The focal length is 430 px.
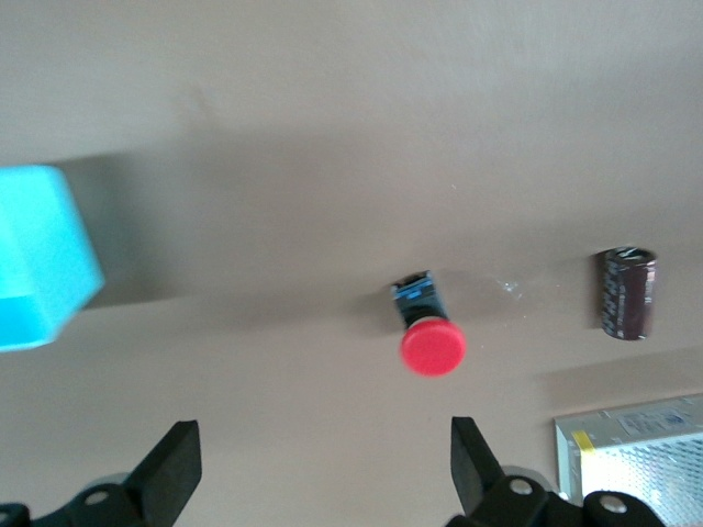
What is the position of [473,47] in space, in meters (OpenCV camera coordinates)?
(0.071, -0.131, 0.251)

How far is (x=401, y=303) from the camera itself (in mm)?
285

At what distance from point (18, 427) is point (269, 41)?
38.4cm

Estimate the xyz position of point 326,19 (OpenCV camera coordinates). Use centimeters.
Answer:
(-1.6, -14.6, 24.7)

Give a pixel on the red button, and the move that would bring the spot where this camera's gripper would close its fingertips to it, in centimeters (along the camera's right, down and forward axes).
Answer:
(431, 346), offset (5.4, -1.7, 8.2)

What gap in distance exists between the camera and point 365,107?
10.43 inches

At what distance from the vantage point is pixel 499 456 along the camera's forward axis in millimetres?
371

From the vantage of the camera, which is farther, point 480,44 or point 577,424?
point 577,424

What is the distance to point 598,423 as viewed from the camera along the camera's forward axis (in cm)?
34.3

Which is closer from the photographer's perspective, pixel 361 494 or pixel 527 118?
pixel 527 118

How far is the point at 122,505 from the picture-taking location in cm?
10.0

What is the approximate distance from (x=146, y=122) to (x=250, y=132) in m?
0.07

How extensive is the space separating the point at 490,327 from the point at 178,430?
245mm

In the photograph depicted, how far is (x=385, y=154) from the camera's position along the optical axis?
10.85 inches

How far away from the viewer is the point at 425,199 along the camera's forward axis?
0.29 metres

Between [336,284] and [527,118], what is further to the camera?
[336,284]

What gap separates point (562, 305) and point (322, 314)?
0.18 meters

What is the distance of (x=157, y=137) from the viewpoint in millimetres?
274
